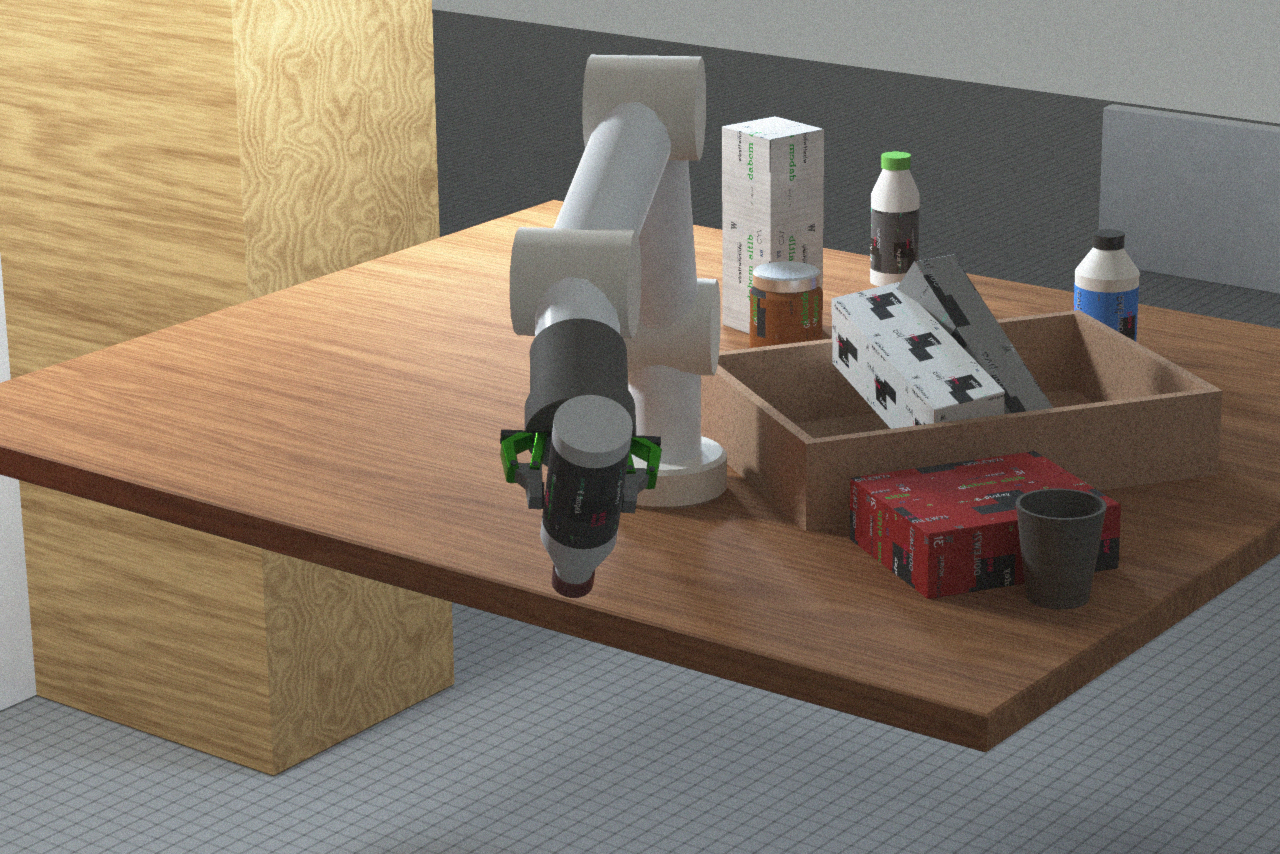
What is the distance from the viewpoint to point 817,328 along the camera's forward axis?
2.770m

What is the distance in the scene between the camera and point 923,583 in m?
2.280

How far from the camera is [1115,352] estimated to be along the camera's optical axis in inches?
105.05

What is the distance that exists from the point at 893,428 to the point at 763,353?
0.240 metres

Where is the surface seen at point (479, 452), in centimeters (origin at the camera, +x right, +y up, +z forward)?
(-14.1, -2.2, 261.4)

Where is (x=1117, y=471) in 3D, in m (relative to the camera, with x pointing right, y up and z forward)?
(0.401, -0.037, 2.504)

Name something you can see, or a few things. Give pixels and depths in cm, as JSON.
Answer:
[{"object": "box", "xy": [961, 521], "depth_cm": 228.4}, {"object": "bottle", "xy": [1109, 284], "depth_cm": 280.7}]

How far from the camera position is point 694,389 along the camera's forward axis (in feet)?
8.109

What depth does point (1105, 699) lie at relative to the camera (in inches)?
160.04

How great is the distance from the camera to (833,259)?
10.510 feet

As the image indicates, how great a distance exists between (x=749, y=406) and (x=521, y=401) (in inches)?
12.33

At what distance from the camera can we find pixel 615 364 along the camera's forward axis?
2.106 m

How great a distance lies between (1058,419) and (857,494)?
207 mm

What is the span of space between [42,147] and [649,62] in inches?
67.11

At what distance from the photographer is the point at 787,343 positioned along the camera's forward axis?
2.759 metres

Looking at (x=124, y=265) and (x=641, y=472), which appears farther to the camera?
(x=124, y=265)

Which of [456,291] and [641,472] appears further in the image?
[456,291]

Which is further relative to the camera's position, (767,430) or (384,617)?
(384,617)
